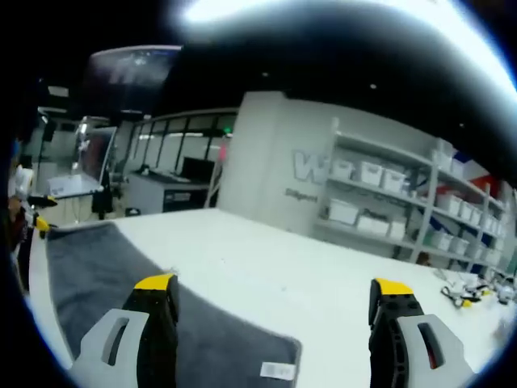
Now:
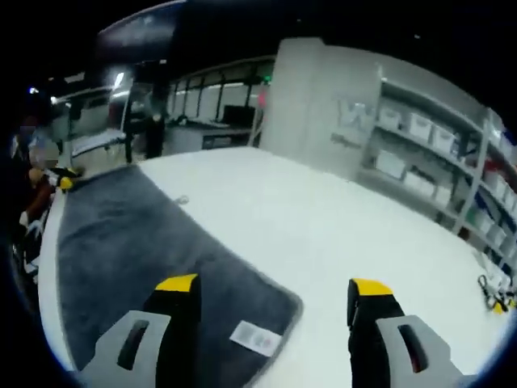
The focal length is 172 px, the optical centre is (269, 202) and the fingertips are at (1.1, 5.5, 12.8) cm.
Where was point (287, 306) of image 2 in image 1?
[291, 347]
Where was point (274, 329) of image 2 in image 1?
[287, 362]
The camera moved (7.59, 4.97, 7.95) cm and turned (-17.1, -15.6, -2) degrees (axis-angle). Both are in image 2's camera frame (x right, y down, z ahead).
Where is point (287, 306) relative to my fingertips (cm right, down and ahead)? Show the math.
Same point in image 1: (291, 347)
Lens distortion: large, but it mostly cancels out here
Corrected for the turn = (291, 347) rotated by (17.1, 15.6, 2) degrees = (329, 282)
Parallax in x = 329 - 287 = 42 px
Pixels from centre = 329 - 269 = 60 px
Depth = (focal length * move right - pixels from centre * move ahead) / parallax = (172 * 7.59 - 60 * 7.95) / 42 = (1305.48 - 477) / 42 = 828.48 / 42 = 19.7 cm
Right of the camera ≈ 2.4 cm
Down from the camera ≈ 13.9 cm
Offset = (right, down, depth) - fingertips = (2.4, 13.9, 19.7) - (1.1, 5.5, 12.8) = (1.3, 8.4, 6.9) cm
If I closed now, would that point be between the fingertips? no
